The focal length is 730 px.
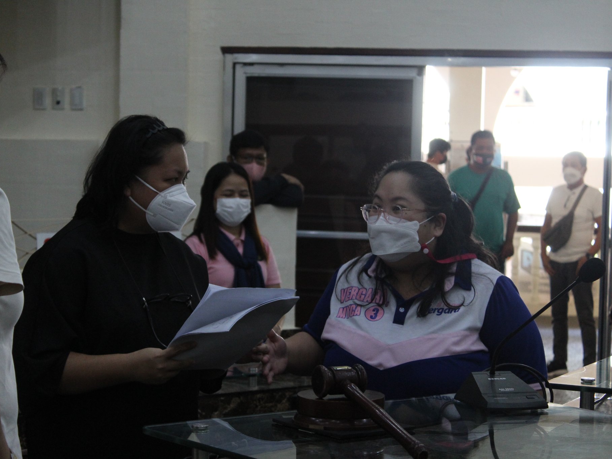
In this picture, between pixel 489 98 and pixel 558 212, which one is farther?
pixel 489 98

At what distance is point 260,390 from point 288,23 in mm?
3391

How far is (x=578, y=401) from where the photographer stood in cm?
271

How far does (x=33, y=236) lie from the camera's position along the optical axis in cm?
510

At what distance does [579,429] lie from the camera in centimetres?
152

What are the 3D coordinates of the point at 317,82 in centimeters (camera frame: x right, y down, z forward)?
(9, -118, 580)

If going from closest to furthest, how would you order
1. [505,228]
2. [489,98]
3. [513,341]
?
[513,341] < [505,228] < [489,98]

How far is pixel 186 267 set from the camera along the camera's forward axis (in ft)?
6.83

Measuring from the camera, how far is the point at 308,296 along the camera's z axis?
5.92 metres

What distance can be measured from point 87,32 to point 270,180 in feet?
6.70

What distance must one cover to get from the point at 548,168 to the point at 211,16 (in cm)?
1223

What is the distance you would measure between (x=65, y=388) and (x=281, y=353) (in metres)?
0.61

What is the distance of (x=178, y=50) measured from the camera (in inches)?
220

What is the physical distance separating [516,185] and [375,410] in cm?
1591

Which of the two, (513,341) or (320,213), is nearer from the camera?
(513,341)

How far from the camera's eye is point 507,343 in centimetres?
197

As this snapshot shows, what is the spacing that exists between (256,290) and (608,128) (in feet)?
15.6

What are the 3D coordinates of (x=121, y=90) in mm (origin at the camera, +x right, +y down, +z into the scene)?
(-1424, -1071, 5593)

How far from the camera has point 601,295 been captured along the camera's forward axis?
5.61 m

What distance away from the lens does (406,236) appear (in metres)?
2.16

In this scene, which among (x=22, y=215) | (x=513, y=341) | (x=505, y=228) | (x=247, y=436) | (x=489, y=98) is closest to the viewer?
(x=247, y=436)

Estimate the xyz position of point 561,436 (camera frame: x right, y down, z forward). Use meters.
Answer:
(0.51, 0.41, 1.45)
